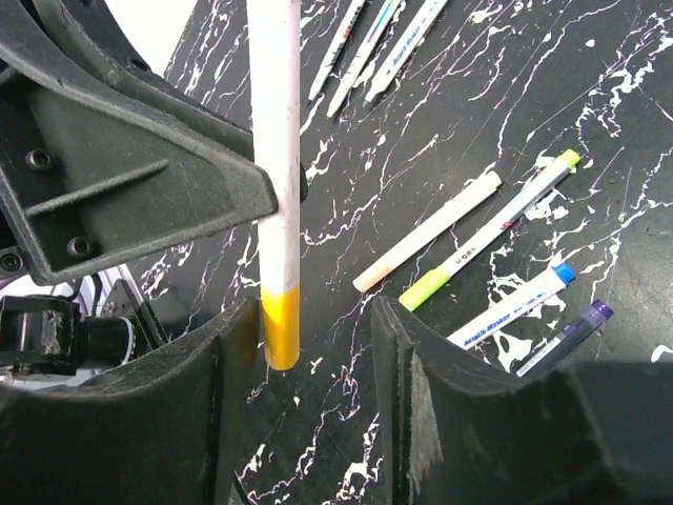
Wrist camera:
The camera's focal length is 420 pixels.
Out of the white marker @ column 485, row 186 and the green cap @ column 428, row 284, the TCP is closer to the green cap.
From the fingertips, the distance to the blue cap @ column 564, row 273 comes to 14.8 centimetres.
